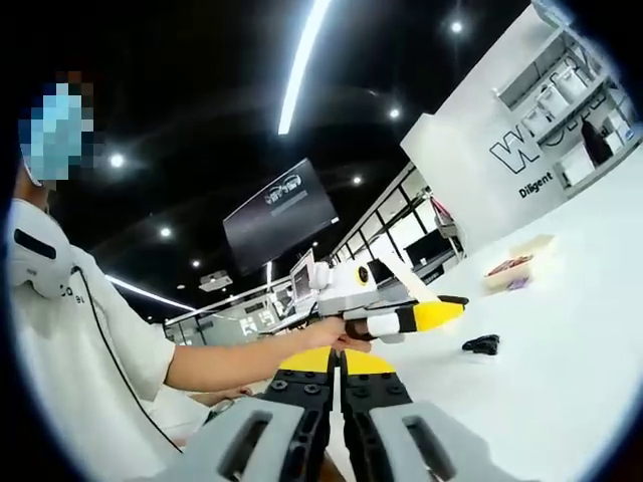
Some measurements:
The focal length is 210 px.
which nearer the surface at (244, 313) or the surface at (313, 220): The surface at (313, 220)
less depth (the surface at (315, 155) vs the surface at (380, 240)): The surface at (315, 155)
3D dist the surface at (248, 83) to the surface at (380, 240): 4.1 m
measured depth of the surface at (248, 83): 1.5 m
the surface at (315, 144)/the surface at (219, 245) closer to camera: The surface at (315, 144)
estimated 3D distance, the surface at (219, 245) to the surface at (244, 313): 1.9 m
